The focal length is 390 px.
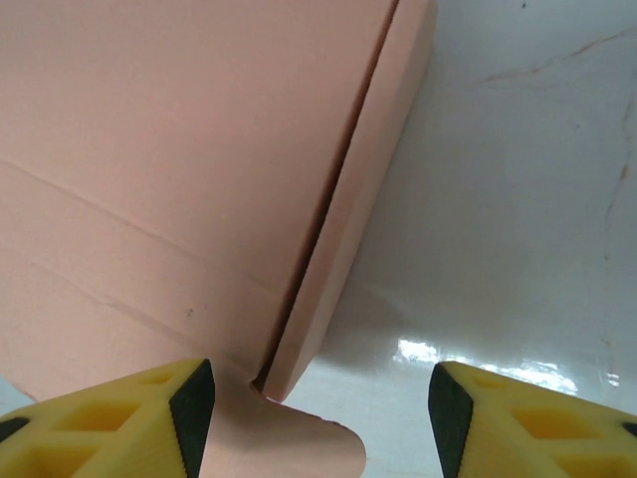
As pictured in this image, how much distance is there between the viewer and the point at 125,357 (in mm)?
106

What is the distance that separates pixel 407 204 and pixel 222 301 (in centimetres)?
6.3

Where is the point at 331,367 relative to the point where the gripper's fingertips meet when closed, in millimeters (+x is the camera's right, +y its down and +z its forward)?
(4, 12, 45)

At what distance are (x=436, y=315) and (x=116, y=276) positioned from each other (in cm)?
9.5

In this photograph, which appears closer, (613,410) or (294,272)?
(613,410)

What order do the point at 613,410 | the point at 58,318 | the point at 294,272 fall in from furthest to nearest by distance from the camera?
1. the point at 58,318
2. the point at 294,272
3. the point at 613,410

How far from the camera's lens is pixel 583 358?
0.11 m

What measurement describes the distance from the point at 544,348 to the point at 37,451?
0.12 meters

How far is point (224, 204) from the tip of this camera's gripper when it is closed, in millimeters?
48

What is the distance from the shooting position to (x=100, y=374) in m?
0.11

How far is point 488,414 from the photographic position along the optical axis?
6.6 cm

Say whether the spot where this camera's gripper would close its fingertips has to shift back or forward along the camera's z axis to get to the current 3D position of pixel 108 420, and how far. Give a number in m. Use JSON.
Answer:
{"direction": "back", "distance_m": 0.022}

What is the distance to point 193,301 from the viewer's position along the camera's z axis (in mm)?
99

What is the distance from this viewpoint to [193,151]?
0.315 ft

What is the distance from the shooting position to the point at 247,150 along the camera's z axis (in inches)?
3.61

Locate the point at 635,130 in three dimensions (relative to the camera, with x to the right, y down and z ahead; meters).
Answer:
(0.083, -0.028, 0.101)

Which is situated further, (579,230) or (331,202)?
(579,230)

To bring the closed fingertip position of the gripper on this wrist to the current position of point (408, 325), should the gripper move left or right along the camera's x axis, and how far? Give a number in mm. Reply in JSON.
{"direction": "right", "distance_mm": 29}

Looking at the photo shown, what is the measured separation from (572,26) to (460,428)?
104mm

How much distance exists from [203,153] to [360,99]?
40 millimetres

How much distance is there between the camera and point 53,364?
115 mm

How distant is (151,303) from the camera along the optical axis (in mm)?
102

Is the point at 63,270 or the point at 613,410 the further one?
the point at 63,270

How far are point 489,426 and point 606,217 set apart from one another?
76 mm

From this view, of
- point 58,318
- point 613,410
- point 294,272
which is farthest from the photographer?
point 58,318

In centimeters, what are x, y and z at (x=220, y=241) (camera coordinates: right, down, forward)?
(-2.3, 0.1, 9.5)

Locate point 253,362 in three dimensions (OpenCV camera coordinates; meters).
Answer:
(-0.016, 0.030, 0.096)
